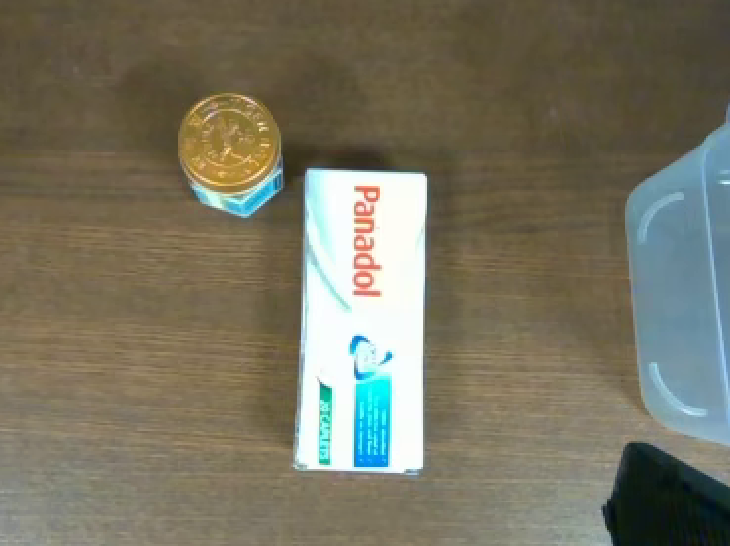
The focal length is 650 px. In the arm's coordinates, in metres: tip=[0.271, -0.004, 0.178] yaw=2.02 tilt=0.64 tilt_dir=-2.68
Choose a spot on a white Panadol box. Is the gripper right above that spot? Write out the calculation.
White Panadol box: pixel (359, 410)
Going straight down, the gripper lands at: (305, 417)
Error right in the image ~ 0.021 m
Error up in the image ~ 0.003 m
Image right, in the arm's axes = (cos(yaw), sin(yaw)) = (cos(2.02), sin(2.02)) = (-0.434, 0.901)
Image up, in the arm's axes = (-sin(yaw), cos(yaw)) = (-0.901, -0.434)
Move = error right * image right + error up * image up = 0.021 * (-0.434, 0.901) + 0.003 * (-0.901, -0.434) = (-0.012, 0.018) m
New position = tip + move = (0.271, -0.004) + (-0.012, 0.018) = (0.259, 0.014) m
Length of the move = sqrt((-0.012)**2 + 0.018**2) = 0.022 m
Lined up (within 0.02 m)? 0.022 >= 0.02, so no
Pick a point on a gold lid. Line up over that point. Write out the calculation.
Gold lid: pixel (228, 137)
Going straight down, the gripper lands at: (305, 417)
Error right in the image ~ -0.030 m
Error up in the image ~ 0.106 m
Image right, in the arm's axes = (cos(yaw), sin(yaw)) = (cos(2.02), sin(2.02)) = (-0.434, 0.901)
Image up, in the arm's axes = (-sin(yaw), cos(yaw)) = (-0.901, -0.434)
Move = error right * image right + error up * image up = -0.030 * (-0.434, 0.901) + 0.106 * (-0.901, -0.434) = (-0.082, -0.073) m
New position = tip + move = (0.271, -0.004) + (-0.082, -0.073) = (0.189, -0.077) m
Length of the move = sqrt((-0.082)**2 + (-0.073)**2) = 0.110 m
Lined up before the move (within 0.02 m)? 0.110 >= 0.02, so no
